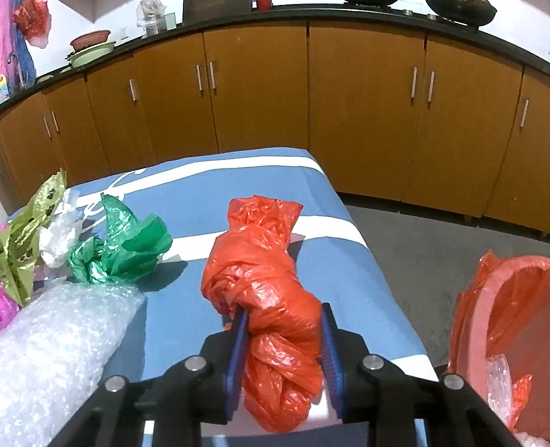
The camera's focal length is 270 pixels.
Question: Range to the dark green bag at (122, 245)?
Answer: 156 millimetres

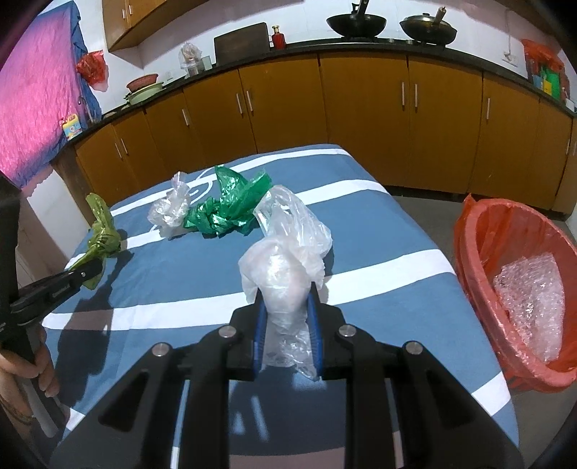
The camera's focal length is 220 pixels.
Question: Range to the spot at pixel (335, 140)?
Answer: 950 millimetres

